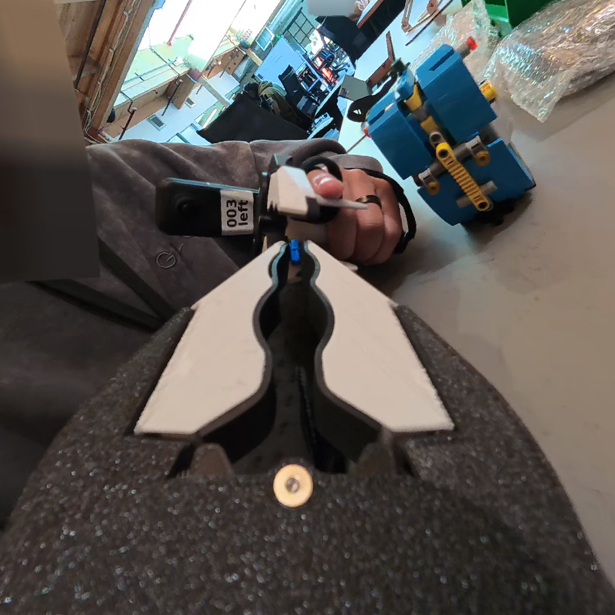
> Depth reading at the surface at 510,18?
0.298 m.
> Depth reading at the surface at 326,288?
0.104 m.
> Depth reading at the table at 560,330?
0.169 m.
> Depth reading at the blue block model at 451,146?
0.202 m.
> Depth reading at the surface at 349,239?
0.242 m.
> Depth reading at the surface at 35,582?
0.045 m.
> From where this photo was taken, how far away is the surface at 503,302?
0.201 m.
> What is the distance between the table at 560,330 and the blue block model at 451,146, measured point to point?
0.124 m.
